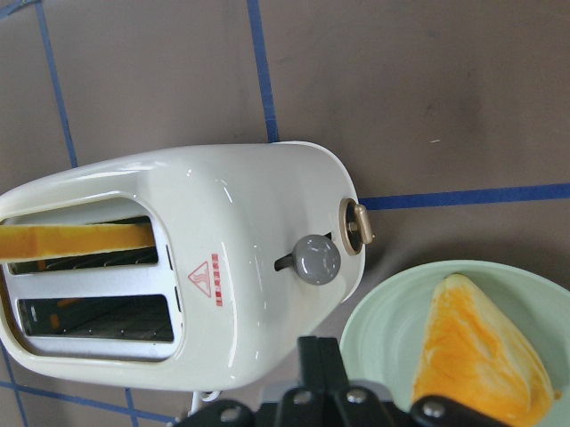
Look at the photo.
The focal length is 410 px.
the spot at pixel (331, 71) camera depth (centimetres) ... 31.2
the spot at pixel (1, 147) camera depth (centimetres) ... 49.6
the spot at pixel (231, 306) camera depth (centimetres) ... 18.8
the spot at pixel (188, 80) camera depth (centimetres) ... 36.6
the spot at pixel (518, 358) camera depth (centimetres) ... 26.9
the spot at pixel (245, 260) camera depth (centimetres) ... 18.3
